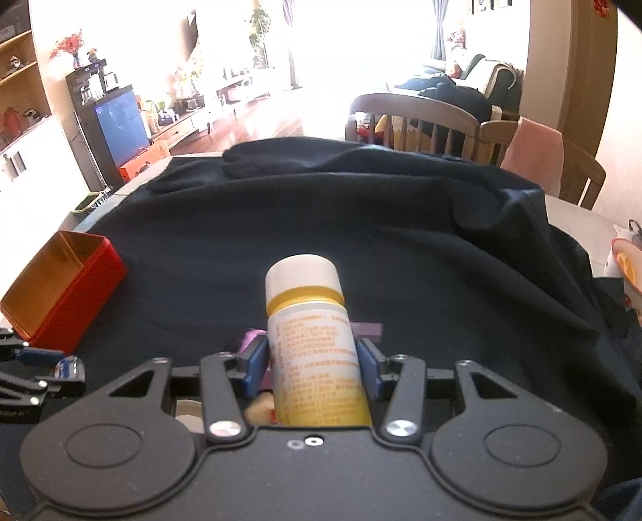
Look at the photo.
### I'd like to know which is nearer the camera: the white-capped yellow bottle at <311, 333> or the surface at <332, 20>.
white-capped yellow bottle at <311, 333>

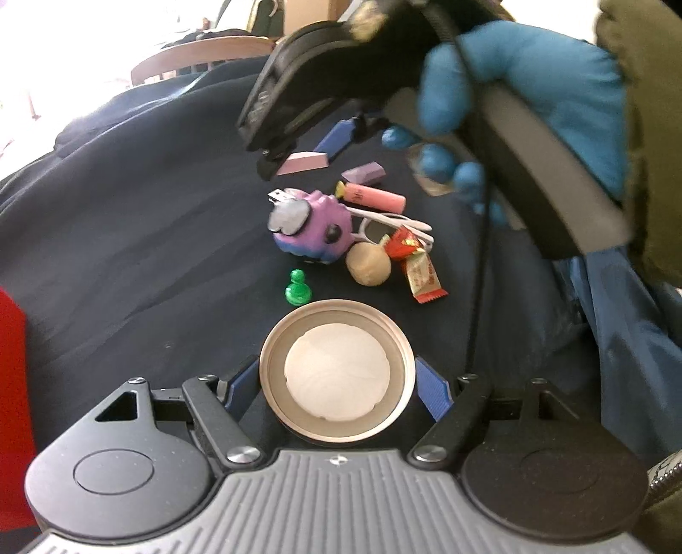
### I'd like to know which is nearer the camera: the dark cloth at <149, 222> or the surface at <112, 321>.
surface at <112, 321>

